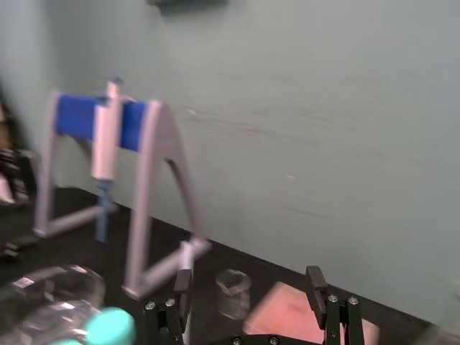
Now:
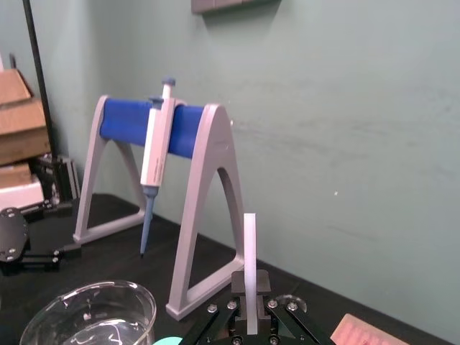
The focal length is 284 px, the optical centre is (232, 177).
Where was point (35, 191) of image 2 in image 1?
[2, 187]
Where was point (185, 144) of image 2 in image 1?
[133, 138]
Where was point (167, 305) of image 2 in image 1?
[122, 286]
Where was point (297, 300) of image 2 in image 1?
[241, 274]
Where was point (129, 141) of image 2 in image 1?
[83, 136]
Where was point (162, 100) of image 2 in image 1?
[107, 98]
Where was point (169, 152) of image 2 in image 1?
[119, 146]
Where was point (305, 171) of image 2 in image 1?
[262, 157]
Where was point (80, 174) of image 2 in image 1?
hidden
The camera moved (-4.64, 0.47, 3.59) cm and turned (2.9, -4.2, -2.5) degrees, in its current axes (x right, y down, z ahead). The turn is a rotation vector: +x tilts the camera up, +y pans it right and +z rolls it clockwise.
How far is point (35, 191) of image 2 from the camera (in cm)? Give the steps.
Same point in image 1: (2, 187)
Lens distortion: small
With the camera's turn undone = (2, 187) rotated by (-2.9, 4.2, 2.5) degrees = (34, 191)
Parallax in x = 34 - 35 = -1 px, too small to triangulate
Estimated depth ≈ 143.6 cm
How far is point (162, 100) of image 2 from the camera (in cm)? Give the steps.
Same point in image 1: (107, 98)
Lens distortion: small
With the camera's turn undone = (107, 98) rotated by (-2.9, 4.2, 2.5) degrees = (136, 111)
Parallax in x = 136 - 162 = -26 px
Pixels from centre = 136 - 232 = -96 px
Depth = (focal length · move right - pixels from centre · move ahead) / parallax = (284 · (-4.64) - (-96) · 3.59) / (-26) = (-1317.76 - (-344.64)) / (-26) = -973.12 / (-26) = 37.4 cm
